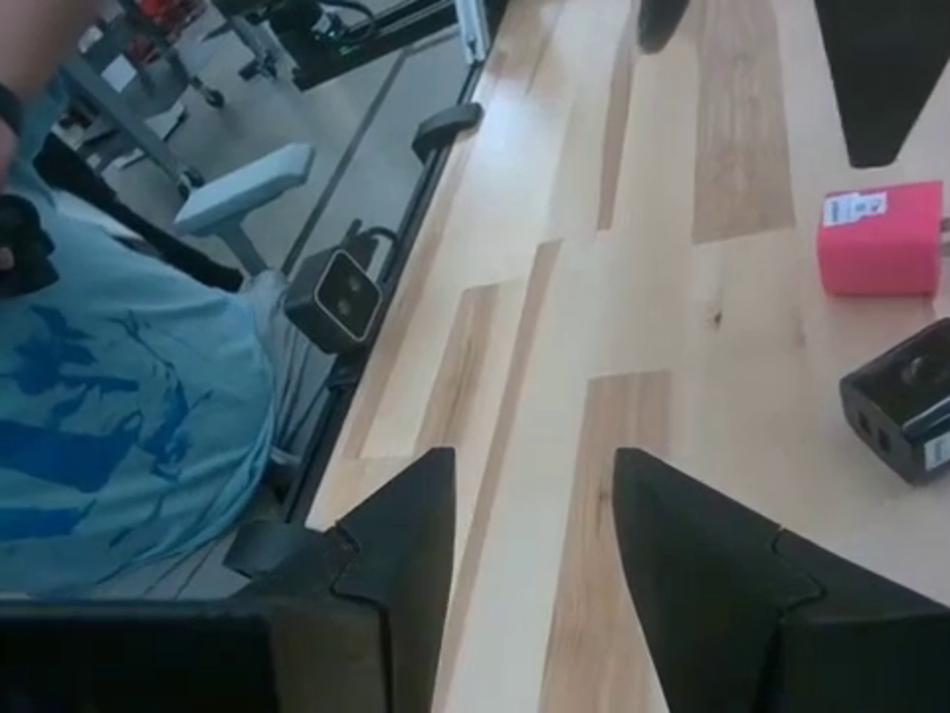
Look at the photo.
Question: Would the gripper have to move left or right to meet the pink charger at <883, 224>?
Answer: Right, as far as I can tell.

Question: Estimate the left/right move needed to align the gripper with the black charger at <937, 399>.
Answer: For the black charger at <937, 399>: 124mm to the right.

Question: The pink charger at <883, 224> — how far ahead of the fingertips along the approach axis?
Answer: Roughly 137mm.

